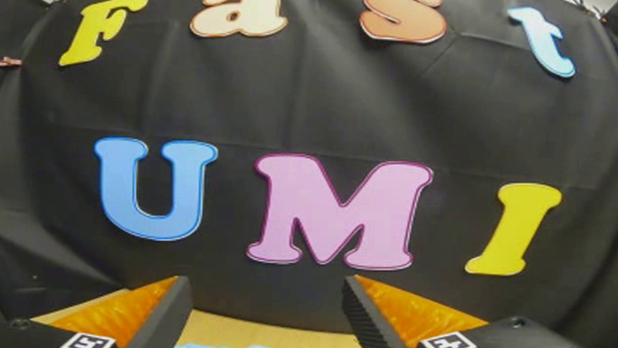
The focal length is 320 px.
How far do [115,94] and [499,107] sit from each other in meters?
0.913

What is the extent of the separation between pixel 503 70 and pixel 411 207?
430 millimetres

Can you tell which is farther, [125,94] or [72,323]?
[125,94]

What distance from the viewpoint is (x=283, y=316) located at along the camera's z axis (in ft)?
2.309

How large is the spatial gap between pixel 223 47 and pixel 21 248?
820mm

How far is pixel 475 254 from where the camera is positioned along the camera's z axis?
0.639m

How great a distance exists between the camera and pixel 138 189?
664mm

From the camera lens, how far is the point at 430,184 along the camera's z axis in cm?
63.7

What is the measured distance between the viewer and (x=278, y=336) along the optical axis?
0.730 metres

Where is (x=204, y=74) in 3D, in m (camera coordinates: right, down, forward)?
(-0.236, -0.259, 0.652)

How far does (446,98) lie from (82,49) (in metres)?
0.899

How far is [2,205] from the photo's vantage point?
1.709ft

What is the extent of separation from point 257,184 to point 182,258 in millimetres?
280

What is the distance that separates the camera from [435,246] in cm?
64.6

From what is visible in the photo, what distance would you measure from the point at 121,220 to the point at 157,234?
0.100m

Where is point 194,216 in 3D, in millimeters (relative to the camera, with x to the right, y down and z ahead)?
(-257, 111, 668)

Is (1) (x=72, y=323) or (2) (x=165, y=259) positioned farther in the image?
(2) (x=165, y=259)

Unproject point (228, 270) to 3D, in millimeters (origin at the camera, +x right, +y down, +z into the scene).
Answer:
(-182, 258, 685)

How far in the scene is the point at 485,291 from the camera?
643 millimetres

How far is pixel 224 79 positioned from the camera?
0.651m

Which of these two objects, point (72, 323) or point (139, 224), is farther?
point (139, 224)
